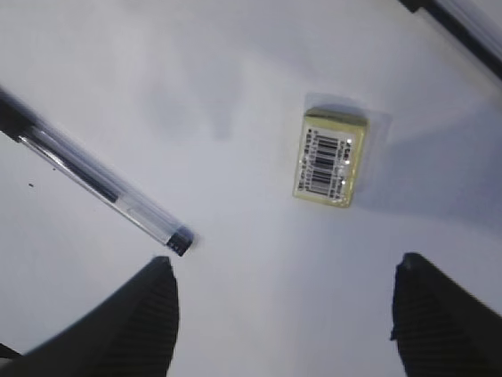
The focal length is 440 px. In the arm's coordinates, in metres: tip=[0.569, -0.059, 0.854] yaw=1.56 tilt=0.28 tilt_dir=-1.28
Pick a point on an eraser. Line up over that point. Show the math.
Eraser: at (327, 161)
Going straight down, the gripper lands at: (313, 187)
Offset right in the picture ≈ 0.005 m
Offset up in the picture ≈ 0.011 m
Picture right, in the arm's axes = (cos(yaw), sin(yaw)) = (cos(1.56), sin(1.56)) = (0.011, 1.000)
Picture up, in the arm's axes = (-sin(yaw), cos(yaw)) = (-1.000, 0.011)
Move = offset right · picture right + offset up · picture up = 0.005 · (0.011, 1.000) + 0.011 · (-1.000, 0.011) = (-0.011, 0.005) m
Target = tip + move = (0.569, -0.059) + (-0.011, 0.005) = (0.558, -0.054) m
Length of the move = √((-0.011)² + 0.005²) = 0.012 m
Already lined up (within 0.02 m)? 0.012 < 0.02, so yes
